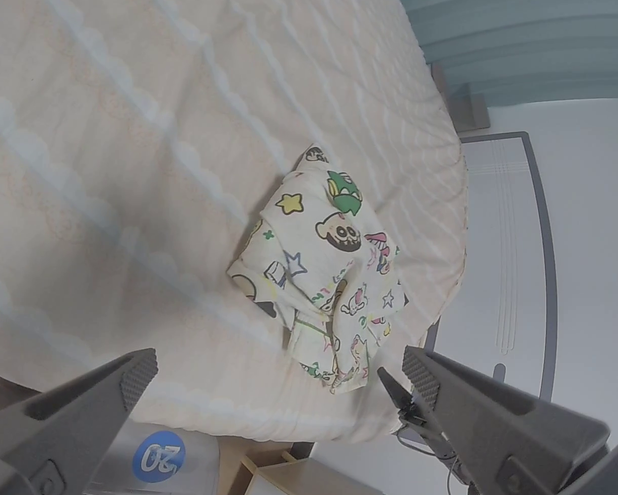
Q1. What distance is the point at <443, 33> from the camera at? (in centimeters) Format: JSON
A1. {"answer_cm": 109.7}

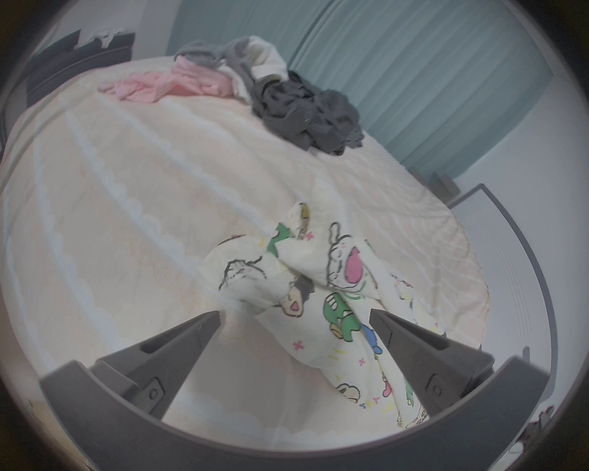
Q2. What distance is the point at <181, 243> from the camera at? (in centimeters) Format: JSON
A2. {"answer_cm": 11.1}

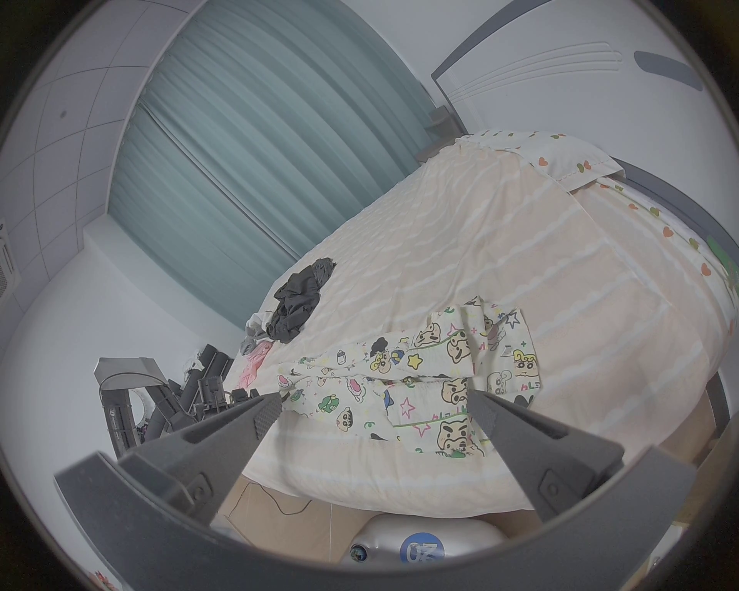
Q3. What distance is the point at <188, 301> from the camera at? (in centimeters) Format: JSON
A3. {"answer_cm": 209.2}

